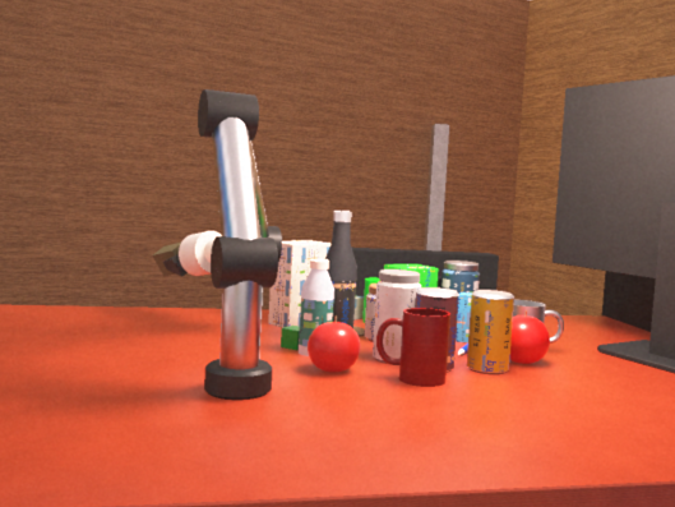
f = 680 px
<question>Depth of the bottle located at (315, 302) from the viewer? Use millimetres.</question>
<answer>It's roughly 1087mm from the lens.</answer>
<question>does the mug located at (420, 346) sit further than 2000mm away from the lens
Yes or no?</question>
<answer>no</answer>
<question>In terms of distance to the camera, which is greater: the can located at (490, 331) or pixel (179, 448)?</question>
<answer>The can located at (490, 331) is the more distant one.</answer>
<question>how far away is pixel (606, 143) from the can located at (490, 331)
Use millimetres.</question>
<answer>They're about 521mm apart.</answer>
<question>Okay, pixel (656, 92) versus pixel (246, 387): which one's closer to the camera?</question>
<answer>Pixel (246, 387) is closer.</answer>
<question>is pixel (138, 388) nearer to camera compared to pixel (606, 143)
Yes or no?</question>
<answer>yes</answer>
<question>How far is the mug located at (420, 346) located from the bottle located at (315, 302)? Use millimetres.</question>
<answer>Straight line: 211mm.</answer>
